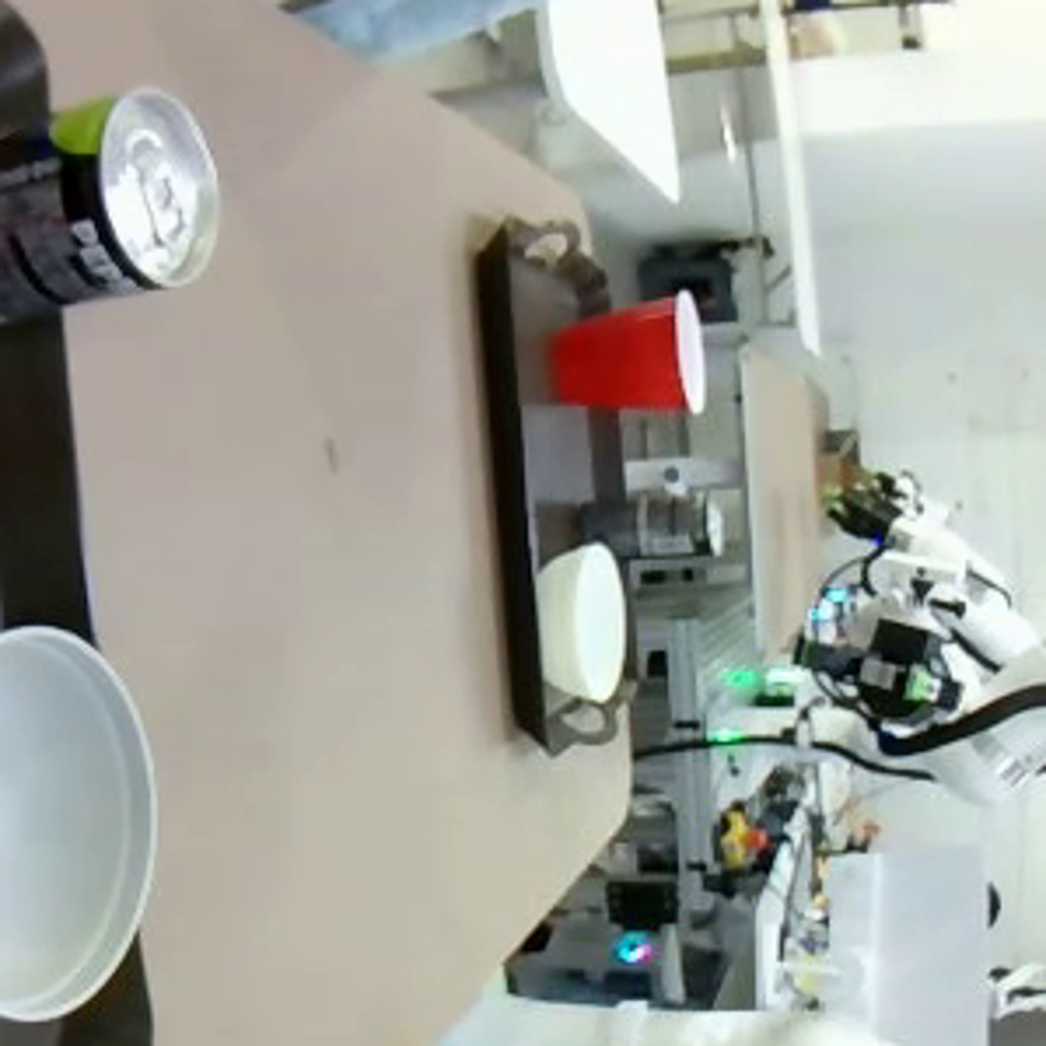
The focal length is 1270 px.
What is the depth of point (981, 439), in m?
4.73
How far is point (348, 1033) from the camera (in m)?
0.65
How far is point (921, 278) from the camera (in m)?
4.67
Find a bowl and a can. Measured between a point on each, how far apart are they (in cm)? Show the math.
Bowl: at (5, 781), depth ~ 38.3 cm
Can: at (61, 215), depth ~ 33.4 cm
Gap in the image plane ~ 16.7 cm
Depth gap = 38.3 - 33.4 = 4.9 cm
Straight-line distance = sqrt(gap in the image plane**2 + depth gap**2) = sqrt(16.7**2 + 4.9**2) = 17.4 cm
